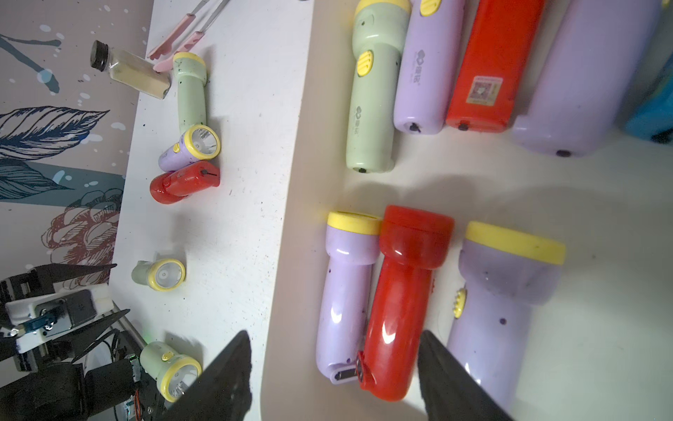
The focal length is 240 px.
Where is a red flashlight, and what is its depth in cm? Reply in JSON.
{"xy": [417, 231], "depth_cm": 14.5}
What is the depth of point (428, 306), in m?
0.16
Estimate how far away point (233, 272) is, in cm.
31.1
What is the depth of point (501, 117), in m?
0.14
